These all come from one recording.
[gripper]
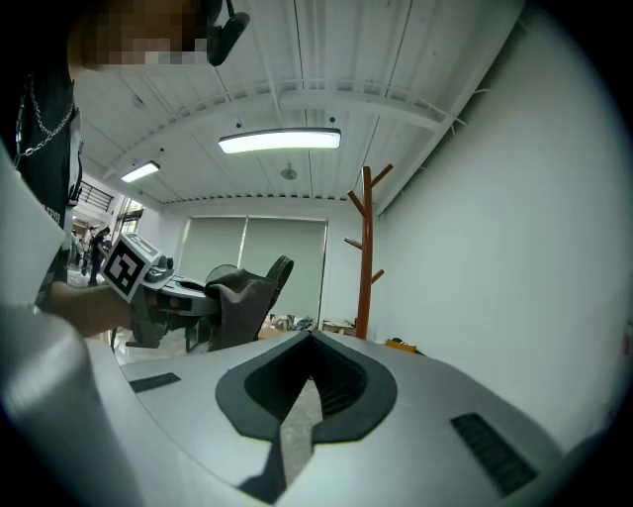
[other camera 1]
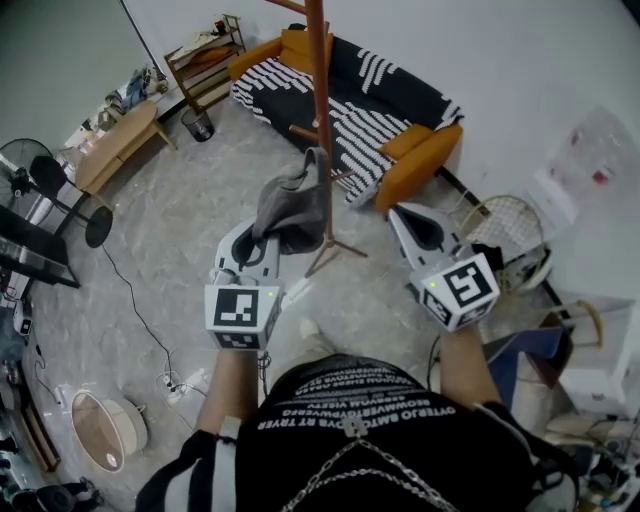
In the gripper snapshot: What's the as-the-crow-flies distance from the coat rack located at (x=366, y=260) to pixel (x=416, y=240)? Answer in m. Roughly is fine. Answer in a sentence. I get 1.6 m.
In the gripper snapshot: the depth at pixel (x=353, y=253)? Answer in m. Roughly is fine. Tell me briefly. Somewhere near 2.6 m.
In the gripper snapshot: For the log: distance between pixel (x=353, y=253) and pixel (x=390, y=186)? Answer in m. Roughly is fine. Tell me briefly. Roughly 1.2 m in a straight line.
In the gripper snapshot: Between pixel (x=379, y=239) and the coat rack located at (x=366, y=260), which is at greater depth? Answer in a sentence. Pixel (x=379, y=239) is further away.
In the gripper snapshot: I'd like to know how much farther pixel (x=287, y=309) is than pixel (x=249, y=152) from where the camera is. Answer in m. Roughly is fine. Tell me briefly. Around 1.0 m, I think.
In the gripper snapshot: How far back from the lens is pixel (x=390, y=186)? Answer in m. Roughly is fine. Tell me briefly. 2.0 m.
